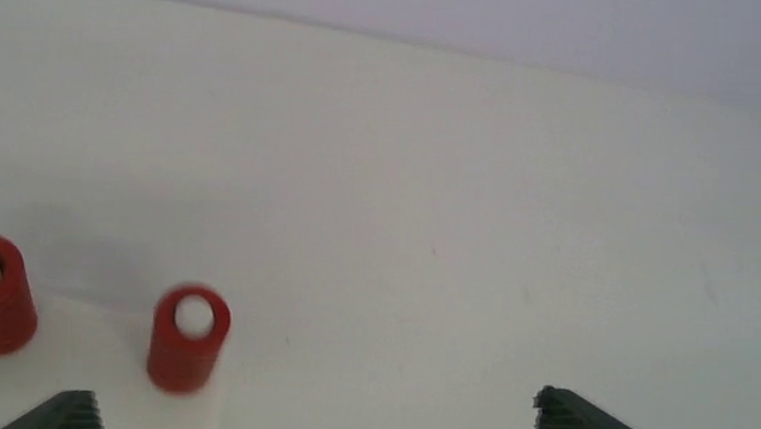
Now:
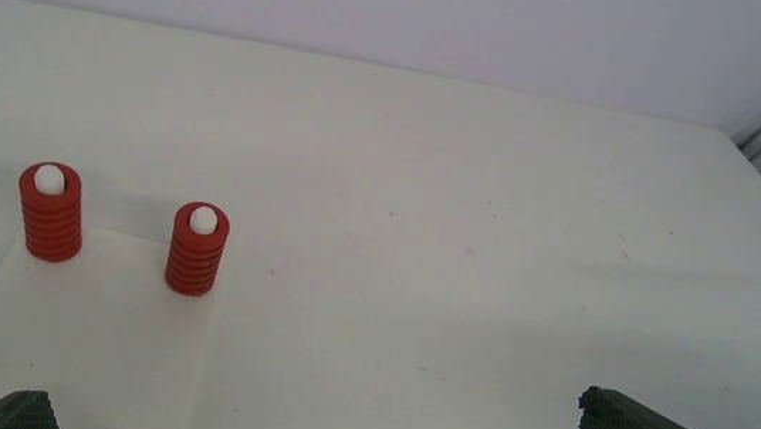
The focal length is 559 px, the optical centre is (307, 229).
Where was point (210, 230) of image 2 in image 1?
[204, 332]
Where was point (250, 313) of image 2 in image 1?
[259, 405]
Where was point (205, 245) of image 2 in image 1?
[197, 349]
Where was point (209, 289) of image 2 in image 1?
[205, 384]
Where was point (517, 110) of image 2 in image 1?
[579, 103]
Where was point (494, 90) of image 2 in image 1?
[553, 77]
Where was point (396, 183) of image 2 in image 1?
[440, 209]
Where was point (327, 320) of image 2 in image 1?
[356, 409]
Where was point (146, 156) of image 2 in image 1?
[129, 184]
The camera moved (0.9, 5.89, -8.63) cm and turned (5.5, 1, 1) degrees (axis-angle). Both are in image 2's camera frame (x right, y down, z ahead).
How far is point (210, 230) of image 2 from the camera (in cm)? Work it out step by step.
Match in image 1: (204, 332)
Lens distortion: small
Without the rotation = (204, 332) rotated by (-5.5, -1, -1) degrees = (194, 391)
Disparity in y = 391 - 230 = 161 px
Pixels from centre = 391 - 229 = 162 px
Depth = (focal length * move down - pixels from centre * move ahead) / disparity = (559 * 5.89 - 162 * (-8.63)) / 161 = (3292.51 - (-1398.06)) / 161 = 4690.57 / 161 = 29.1 cm
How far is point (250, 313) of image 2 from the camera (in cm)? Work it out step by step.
Match in image 1: (259, 405)
Lens distortion: small
Without the rotation = (259, 405) rotated by (-5.5, -1, -1) degrees = (251, 467)
Disparity in y = 467 - 313 = 154 px
Pixels from centre = 467 - 229 = 238 px
Depth = (focal length * move down - pixels from centre * move ahead) / disparity = (559 * 5.89 - 238 * (-8.63)) / 154 = (3292.51 - (-2053.94)) / 154 = 5346.45 / 154 = 34.7 cm
